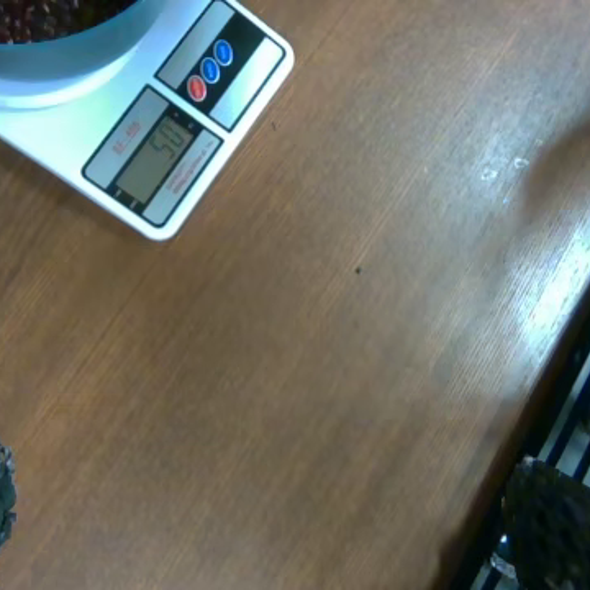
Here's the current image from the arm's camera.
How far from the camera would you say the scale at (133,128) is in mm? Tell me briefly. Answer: 310mm.
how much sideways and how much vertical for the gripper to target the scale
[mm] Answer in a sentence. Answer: I'd say 78mm to the left and 23mm up.
